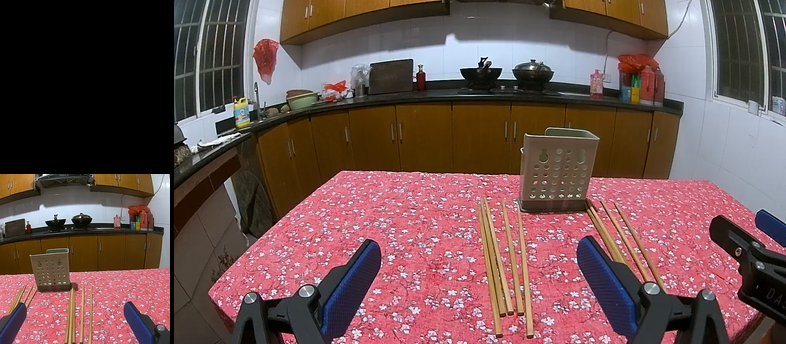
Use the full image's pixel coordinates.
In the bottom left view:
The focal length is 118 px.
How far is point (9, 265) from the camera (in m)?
1.544
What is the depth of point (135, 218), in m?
1.815
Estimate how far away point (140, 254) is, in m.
1.611
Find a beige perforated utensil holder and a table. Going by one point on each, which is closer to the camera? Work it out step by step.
Beige perforated utensil holder: pixel (51, 270), depth ≈ 39.8 cm
Table: pixel (152, 295), depth ≈ 35.2 cm
Depths: 35.2 < 39.8
Closer to the camera: table
